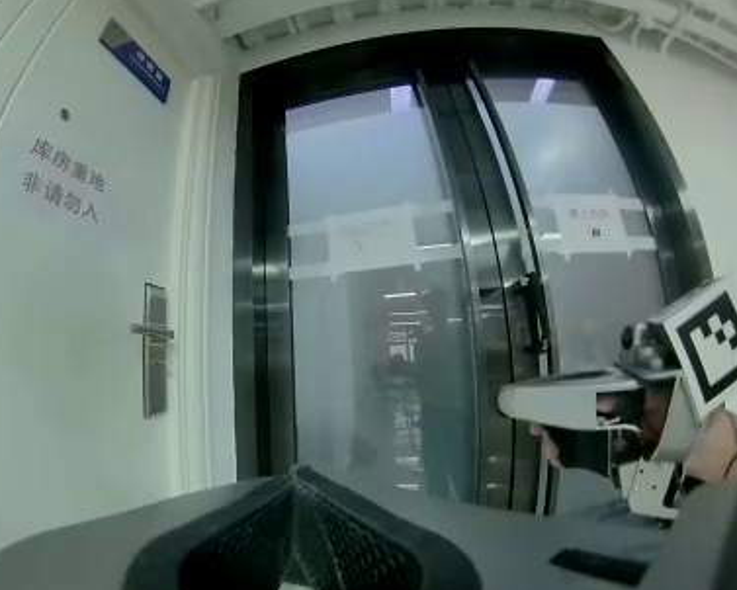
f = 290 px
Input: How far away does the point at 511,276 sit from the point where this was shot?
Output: approximately 99.9 centimetres
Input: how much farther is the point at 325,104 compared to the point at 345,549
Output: approximately 119.6 centimetres
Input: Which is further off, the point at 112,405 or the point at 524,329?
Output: the point at 524,329
